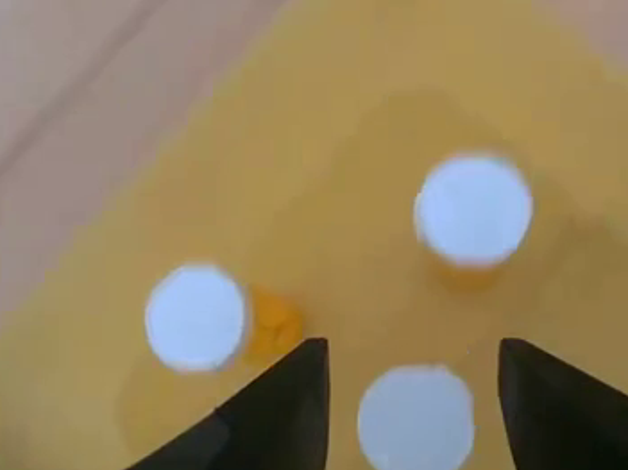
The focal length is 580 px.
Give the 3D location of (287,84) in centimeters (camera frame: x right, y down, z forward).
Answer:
(-0.9, -5.5, 21.7)

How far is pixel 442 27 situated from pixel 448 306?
0.100m

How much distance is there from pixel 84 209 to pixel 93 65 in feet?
0.190

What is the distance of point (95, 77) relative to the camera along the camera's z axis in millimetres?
236

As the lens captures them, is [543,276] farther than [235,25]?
No

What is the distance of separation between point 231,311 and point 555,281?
108 millimetres

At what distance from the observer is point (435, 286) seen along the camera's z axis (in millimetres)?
191

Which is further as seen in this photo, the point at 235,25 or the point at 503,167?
the point at 235,25

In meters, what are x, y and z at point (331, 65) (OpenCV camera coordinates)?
(0.007, -0.062, 0.215)

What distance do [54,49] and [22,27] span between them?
0.018 m

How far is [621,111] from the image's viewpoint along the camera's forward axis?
7.42 inches

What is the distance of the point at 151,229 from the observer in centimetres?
21.8

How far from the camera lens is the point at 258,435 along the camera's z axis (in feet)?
0.225

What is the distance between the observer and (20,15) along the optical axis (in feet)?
0.818

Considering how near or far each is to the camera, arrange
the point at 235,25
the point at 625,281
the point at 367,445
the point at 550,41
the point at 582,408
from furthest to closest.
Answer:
the point at 235,25, the point at 550,41, the point at 625,281, the point at 367,445, the point at 582,408

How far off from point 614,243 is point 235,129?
138 mm

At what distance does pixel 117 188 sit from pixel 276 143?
63 millimetres

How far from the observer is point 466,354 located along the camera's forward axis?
184mm

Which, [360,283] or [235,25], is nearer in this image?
[360,283]

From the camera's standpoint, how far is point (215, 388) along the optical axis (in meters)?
0.201

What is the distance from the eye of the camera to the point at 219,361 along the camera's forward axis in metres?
0.137

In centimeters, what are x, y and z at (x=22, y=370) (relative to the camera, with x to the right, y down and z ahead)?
(-10.6, 5.0, 21.9)

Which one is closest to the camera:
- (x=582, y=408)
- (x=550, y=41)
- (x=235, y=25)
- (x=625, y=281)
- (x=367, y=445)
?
(x=582, y=408)
